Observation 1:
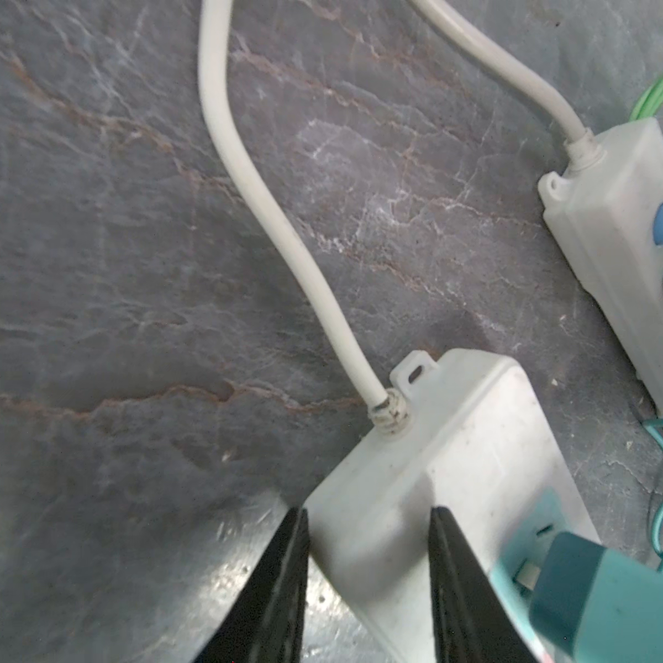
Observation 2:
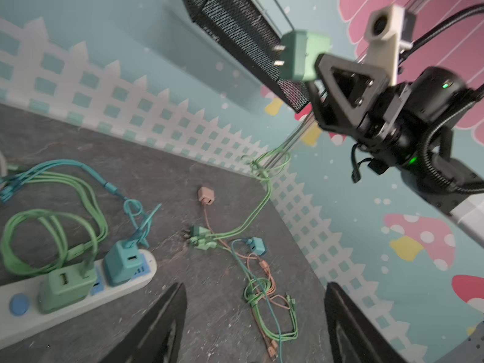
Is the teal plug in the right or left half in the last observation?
left

